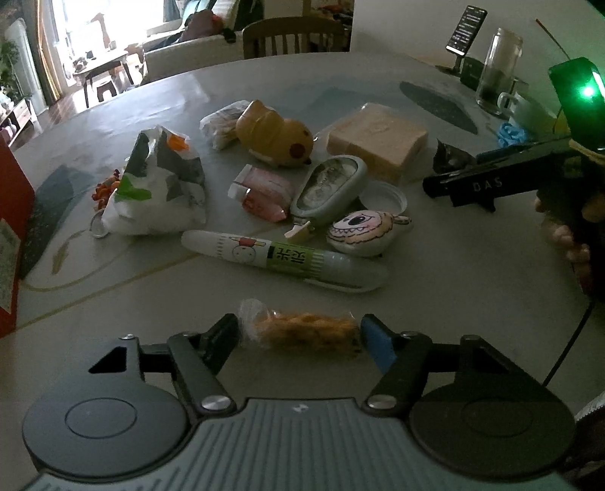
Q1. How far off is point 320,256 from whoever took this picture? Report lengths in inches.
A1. 6.7

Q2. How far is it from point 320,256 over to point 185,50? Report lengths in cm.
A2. 178.2

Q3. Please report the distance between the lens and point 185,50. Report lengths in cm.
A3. 127.5

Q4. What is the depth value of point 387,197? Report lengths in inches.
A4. 8.5

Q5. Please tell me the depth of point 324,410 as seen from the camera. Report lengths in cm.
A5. 6.2

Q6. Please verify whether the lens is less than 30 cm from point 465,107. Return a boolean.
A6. False

